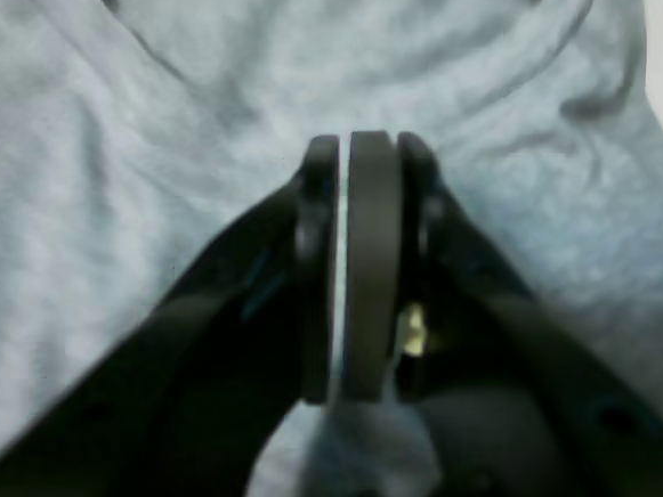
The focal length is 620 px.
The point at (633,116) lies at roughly 8 in from the camera.
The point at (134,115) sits 8 in from the camera.
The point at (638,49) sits 8 in from the camera.
